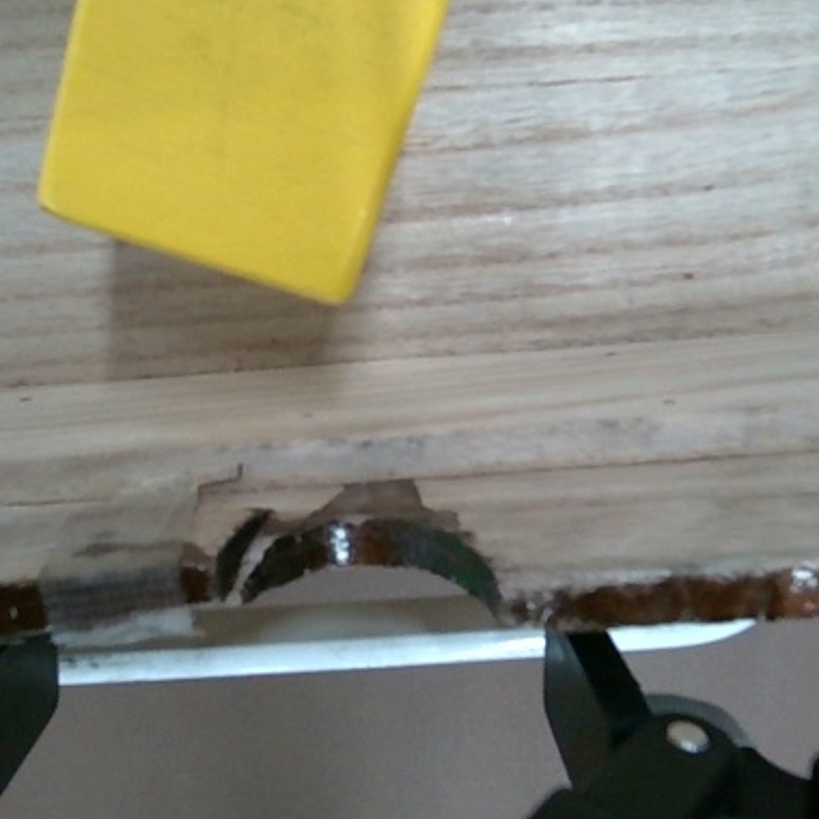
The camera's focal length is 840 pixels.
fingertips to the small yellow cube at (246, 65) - 11 centimeters.
